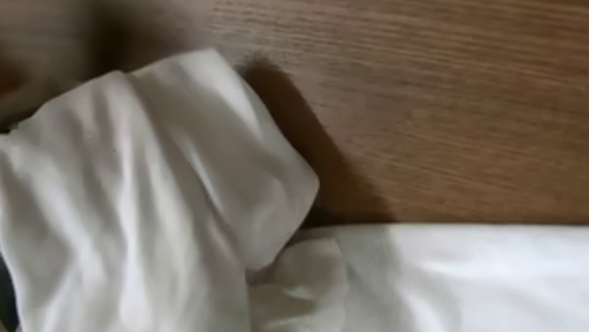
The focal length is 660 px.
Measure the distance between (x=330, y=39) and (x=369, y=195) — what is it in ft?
0.217

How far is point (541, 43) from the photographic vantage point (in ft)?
0.770

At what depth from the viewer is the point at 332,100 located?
0.271 m

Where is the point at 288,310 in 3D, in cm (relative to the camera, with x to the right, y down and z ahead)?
(-0.2, 5.3, 24.2)

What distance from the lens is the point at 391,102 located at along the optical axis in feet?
0.853

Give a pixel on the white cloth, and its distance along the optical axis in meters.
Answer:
(181, 272), 0.224 meters

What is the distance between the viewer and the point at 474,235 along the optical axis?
0.807 feet

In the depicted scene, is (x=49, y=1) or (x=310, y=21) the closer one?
(x=310, y=21)

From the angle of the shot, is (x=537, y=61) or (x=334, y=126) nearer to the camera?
(x=537, y=61)

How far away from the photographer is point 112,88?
0.249 metres

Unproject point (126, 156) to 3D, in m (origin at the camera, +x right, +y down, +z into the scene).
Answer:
(-0.059, -0.003, 0.238)

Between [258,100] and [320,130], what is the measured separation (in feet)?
0.096

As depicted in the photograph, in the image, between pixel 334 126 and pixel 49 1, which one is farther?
pixel 49 1

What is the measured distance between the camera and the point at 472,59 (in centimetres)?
24.6

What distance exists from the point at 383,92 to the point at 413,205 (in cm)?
4.7

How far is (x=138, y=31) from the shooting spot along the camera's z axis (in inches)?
12.31

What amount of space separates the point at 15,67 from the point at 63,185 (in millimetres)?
143

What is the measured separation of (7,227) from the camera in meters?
0.228
